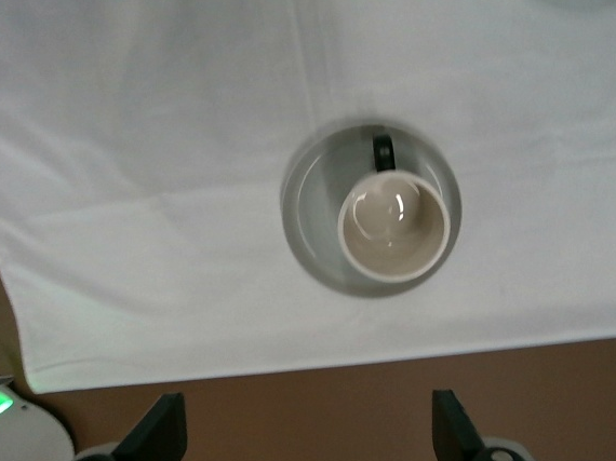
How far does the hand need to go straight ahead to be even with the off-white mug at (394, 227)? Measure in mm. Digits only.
276
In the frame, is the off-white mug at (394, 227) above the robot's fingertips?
yes
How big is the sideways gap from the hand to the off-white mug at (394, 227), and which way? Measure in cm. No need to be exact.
right by 7
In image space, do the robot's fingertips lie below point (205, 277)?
yes
